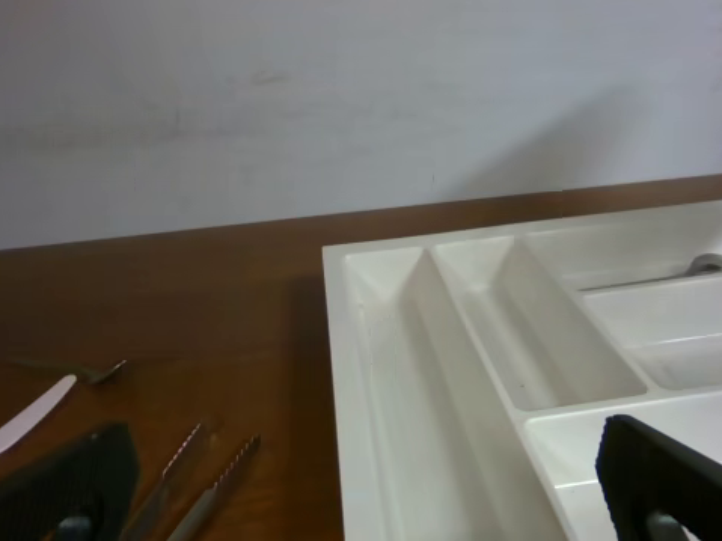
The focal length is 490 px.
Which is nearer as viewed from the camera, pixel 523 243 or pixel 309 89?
pixel 523 243

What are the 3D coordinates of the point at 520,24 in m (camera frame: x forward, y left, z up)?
(0.544, -0.180, 0.276)

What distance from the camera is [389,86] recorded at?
1.844ft

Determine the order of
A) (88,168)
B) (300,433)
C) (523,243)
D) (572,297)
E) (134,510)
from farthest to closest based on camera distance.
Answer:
(88,168) > (523,243) > (572,297) > (300,433) > (134,510)

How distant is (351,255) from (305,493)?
0.202 m

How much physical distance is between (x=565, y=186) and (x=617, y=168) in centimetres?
7.0

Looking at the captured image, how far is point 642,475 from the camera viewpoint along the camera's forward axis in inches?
3.15

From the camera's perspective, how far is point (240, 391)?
1.177ft

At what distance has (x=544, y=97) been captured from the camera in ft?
1.908

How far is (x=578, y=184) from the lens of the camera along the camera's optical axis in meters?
0.637

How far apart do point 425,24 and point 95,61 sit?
358mm

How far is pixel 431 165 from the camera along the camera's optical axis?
0.609 m

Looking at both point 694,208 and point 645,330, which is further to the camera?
point 694,208

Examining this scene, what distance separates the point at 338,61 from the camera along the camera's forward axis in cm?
54.6

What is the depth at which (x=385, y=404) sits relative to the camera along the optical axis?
1.100ft

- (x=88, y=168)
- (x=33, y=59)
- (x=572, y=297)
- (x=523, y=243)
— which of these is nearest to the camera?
(x=572, y=297)

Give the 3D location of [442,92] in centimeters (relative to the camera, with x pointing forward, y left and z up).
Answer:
(57.0, -9.6, 20.8)

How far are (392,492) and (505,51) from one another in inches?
19.34

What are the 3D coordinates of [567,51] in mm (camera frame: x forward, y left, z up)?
(561, -240, 254)

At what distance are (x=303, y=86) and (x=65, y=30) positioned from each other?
24.9 centimetres

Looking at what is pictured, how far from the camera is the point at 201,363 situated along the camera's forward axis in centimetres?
39.0

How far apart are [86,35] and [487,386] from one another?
0.530m

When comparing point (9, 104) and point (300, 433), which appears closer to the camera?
point (300, 433)
